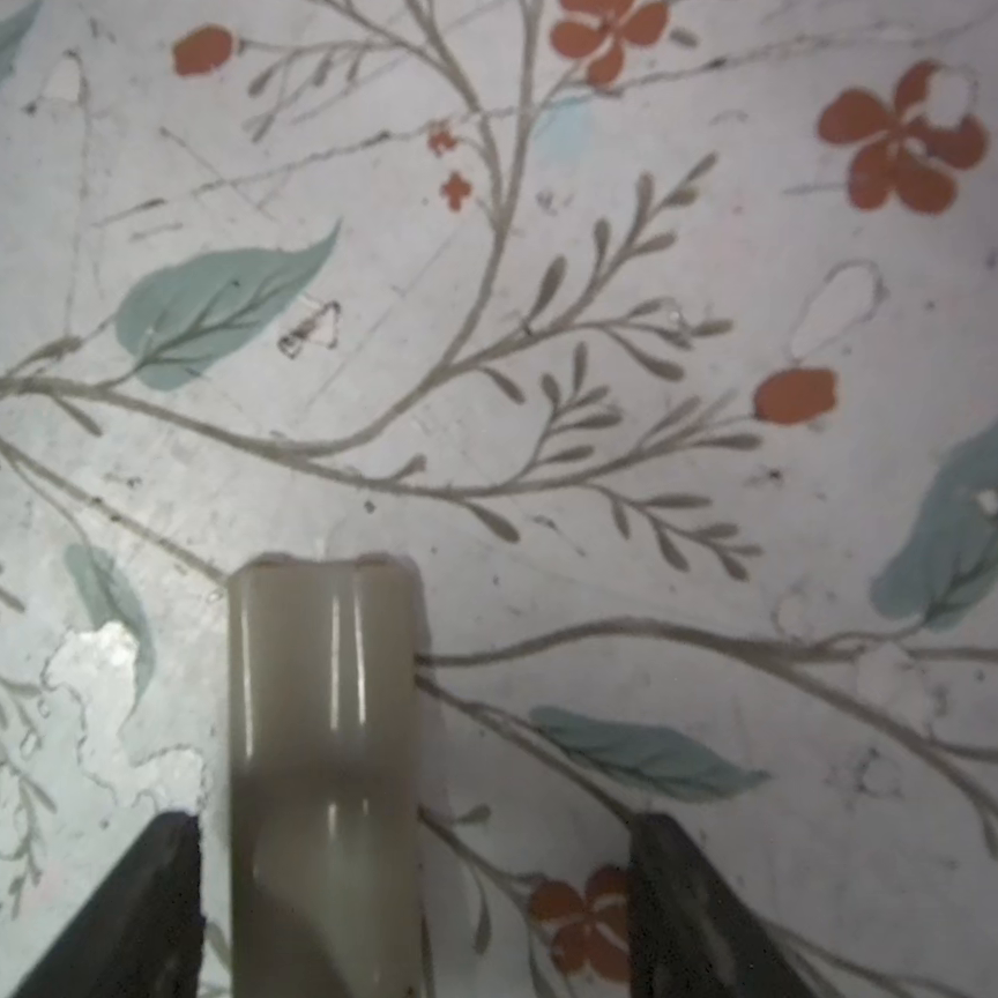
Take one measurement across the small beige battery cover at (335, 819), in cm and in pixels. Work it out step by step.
Actual span: about 2.2 cm
Edges: (232, 821), (415, 819)
Span in pixels = sqrt((415 - 232)^2 + (821 - 819)^2) = 183 px
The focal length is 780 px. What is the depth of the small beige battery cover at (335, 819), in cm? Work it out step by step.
Depth = focal length * actual span / span in pixels = 780 * 2.2 / 183 = 9.4 cm
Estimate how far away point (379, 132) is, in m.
0.096
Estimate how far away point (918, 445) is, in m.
0.090
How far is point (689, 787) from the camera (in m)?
0.096
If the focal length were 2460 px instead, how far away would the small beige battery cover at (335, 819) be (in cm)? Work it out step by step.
Depth = focal length * actual span / span in pixels = 2460 * 2.2 / 183 = 29.6 cm
